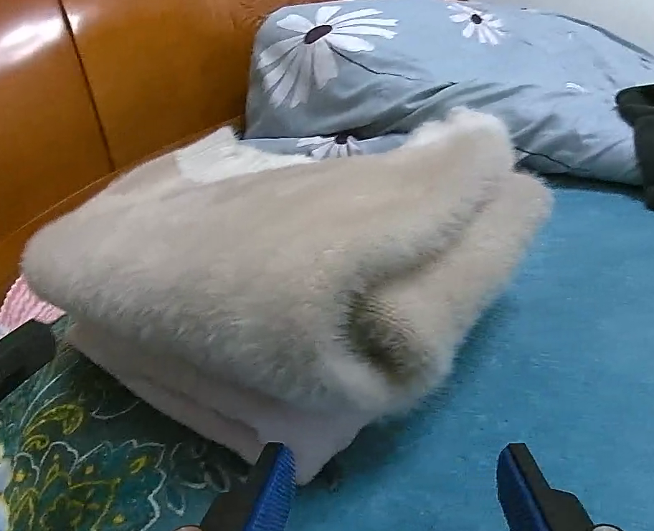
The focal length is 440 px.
[INFO] pixel (466, 350) depth (from camera): 22 cm
[INFO] pixel (507, 49) range from camera: 70 cm
[INFO] pixel (334, 309) distance from lens: 11 cm
[INFO] pixel (77, 481) or pixel (187, 115) farther away: pixel (187, 115)
